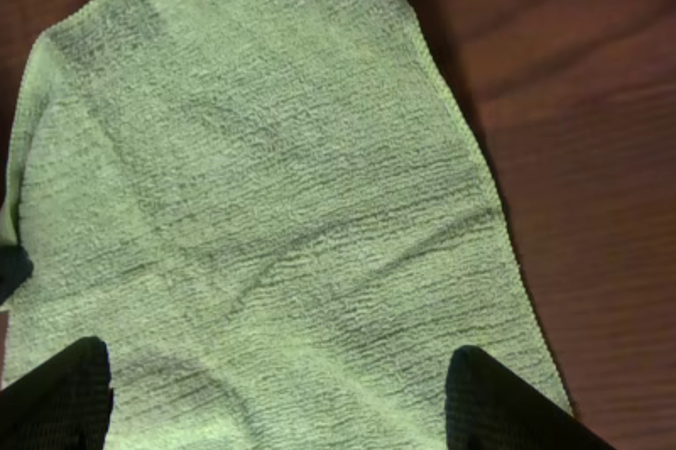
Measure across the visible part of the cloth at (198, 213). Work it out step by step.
Real size ~ 23.5 cm
Edge pixels: (0, 213), (502, 213)
Apparent size = 502 - 0 = 502 px
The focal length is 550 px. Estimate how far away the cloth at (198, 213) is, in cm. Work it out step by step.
Distance from the camera = focal length * real size / apparent size = 550 * 23.5 / 502 = 25.7 cm
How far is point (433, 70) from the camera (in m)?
0.202
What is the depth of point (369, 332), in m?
0.232
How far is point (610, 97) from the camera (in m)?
0.198
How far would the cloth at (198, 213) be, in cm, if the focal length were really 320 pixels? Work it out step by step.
Distance from the camera = focal length * real size / apparent size = 320 * 23.5 / 502 = 15.0 cm
